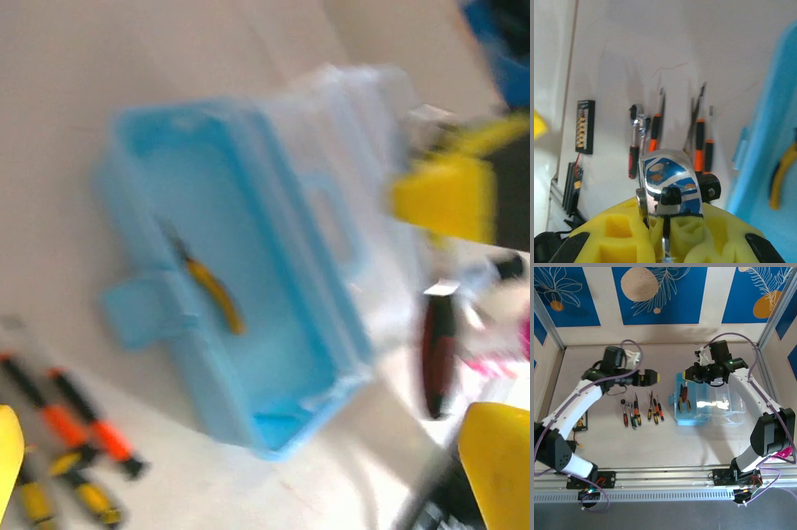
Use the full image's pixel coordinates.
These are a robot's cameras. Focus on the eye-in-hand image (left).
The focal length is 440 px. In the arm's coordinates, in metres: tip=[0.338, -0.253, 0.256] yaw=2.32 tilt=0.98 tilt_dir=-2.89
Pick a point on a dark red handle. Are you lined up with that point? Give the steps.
Dark red handle: pixel (440, 354)
Going straight down, the gripper lands at: (25, 431)
Error right in the picture ≈ 0.136 m
Error up in the picture ≈ 0.032 m
Picture right, in the arm's axes = (cos(yaw), sin(yaw)) = (cos(2.32), sin(2.32)) = (-0.681, 0.732)
Picture up, in the arm's axes = (-sin(yaw), cos(yaw)) = (-0.732, -0.681)
Move = error right * picture right + error up * picture up = 0.136 * (-0.681, 0.732) + 0.032 * (-0.732, -0.681) = (-0.116, 0.078) m
Goal = tip + move = (0.338, -0.253) + (-0.116, 0.078) = (0.222, -0.175) m
Length of the move = sqrt((-0.116)^2 + 0.078^2) = 0.140 m
Lined up (within 0.02 m)? 0.140 >= 0.02, so no
